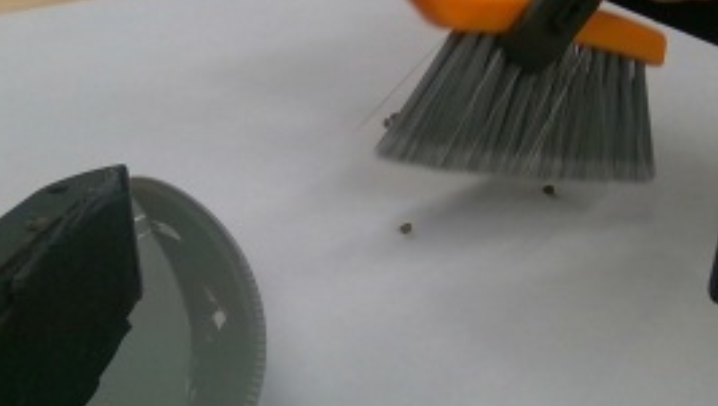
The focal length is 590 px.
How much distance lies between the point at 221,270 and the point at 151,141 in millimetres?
117

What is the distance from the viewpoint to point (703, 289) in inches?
10.81

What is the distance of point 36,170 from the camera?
0.261 m

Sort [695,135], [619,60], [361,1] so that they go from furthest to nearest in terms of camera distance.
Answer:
[361,1]
[695,135]
[619,60]

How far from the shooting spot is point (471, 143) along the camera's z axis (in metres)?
0.248

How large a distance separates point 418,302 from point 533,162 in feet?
0.267

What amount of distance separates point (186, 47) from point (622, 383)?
30.8 centimetres

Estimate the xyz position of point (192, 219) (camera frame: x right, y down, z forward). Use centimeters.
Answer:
(-6.2, 0.6, 21.9)

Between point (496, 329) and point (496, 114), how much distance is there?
0.089 m

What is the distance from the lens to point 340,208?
276 millimetres

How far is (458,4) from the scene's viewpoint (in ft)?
0.752

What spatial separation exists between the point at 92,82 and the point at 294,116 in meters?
0.114

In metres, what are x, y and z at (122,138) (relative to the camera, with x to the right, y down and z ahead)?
(-0.117, -0.032, 0.288)

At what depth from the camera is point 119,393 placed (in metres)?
0.186

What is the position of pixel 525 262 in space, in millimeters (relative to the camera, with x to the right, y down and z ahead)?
(77, 27, 269)

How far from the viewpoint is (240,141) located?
11.96 inches

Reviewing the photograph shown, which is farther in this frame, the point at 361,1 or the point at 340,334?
the point at 361,1

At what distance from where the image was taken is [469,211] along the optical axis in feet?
0.956

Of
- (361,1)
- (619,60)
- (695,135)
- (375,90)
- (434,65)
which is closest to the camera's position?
(434,65)

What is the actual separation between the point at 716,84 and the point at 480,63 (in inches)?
13.46

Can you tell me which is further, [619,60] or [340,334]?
[619,60]

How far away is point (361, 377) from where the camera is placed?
8.21 inches
